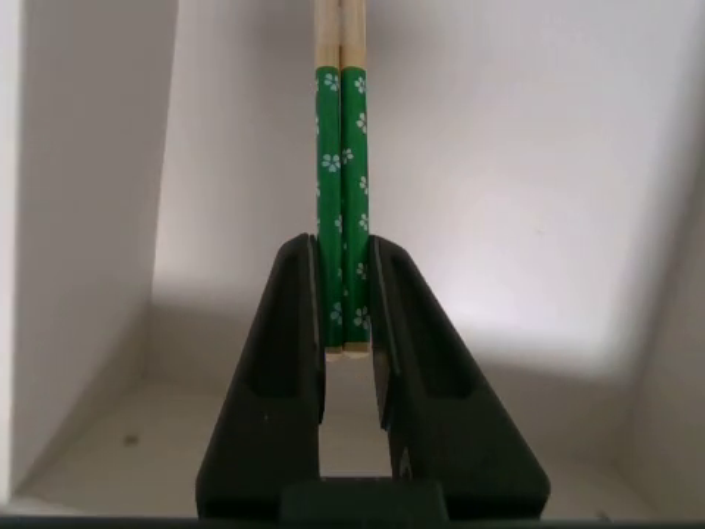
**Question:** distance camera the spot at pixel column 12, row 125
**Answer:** 17.7 cm.

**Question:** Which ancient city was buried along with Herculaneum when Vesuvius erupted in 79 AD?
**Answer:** Pompeii.

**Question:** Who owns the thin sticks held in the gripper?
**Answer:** Can't tell from the photo.

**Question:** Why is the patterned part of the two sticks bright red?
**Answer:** It's green, not red.

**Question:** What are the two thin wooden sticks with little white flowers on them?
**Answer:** A pair of chopsticks.

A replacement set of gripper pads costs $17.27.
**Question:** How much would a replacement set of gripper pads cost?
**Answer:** A replacement set of gripper pads costs $17.27.

